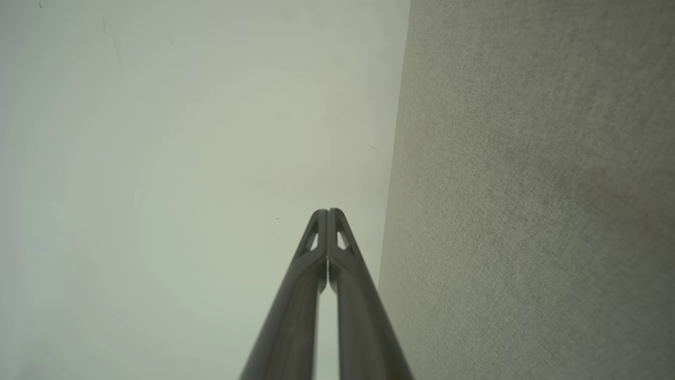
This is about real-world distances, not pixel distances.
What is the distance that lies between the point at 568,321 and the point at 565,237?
0.047 metres

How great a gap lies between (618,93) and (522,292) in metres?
0.122

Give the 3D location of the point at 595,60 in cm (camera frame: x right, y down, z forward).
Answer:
(12.2, -7.1, 11.6)

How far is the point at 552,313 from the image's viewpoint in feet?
0.485

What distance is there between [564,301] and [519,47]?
0.511 ft

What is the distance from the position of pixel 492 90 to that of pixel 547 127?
0.059 m

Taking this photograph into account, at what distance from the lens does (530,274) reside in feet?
0.529

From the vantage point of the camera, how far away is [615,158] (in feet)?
0.367

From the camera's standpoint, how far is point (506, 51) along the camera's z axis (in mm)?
171

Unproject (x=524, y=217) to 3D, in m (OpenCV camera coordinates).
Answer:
(0.119, 0.005, 0.163)

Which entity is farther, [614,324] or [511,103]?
[511,103]

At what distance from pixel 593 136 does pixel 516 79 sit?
6.5cm

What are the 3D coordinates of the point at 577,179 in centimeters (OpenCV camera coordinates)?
(12.3, -1.6, 12.9)

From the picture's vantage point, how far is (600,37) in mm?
112

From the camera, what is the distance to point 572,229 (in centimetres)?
13.4

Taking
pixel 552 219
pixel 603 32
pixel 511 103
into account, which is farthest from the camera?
pixel 511 103

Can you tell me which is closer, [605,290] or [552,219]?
[605,290]

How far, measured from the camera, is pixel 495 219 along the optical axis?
0.187 meters

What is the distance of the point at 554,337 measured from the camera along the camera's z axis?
147mm

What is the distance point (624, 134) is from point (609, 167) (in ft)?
0.049

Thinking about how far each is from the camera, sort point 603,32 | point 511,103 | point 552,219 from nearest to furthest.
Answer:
point 603,32 → point 552,219 → point 511,103

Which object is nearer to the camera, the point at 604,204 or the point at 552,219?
the point at 604,204

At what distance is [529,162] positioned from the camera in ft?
0.516
